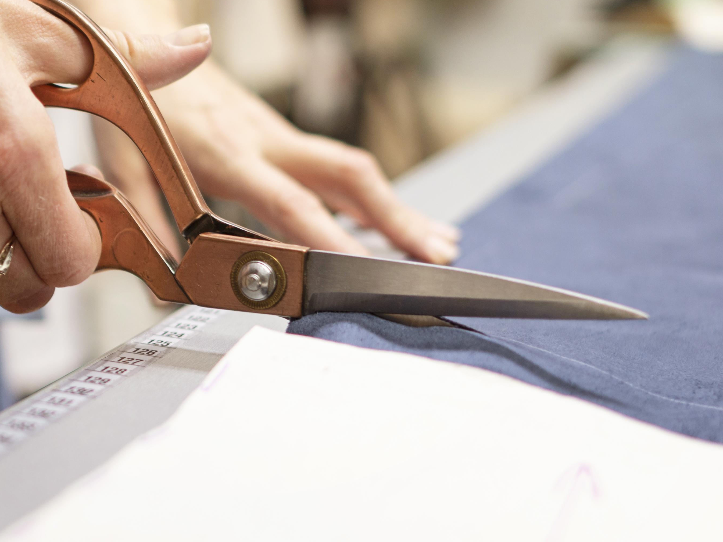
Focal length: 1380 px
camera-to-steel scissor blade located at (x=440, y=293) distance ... 456 mm
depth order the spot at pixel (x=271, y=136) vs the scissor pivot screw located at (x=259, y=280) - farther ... the spot at pixel (x=271, y=136)
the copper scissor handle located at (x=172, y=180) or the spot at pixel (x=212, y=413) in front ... the spot at pixel (x=212, y=413)
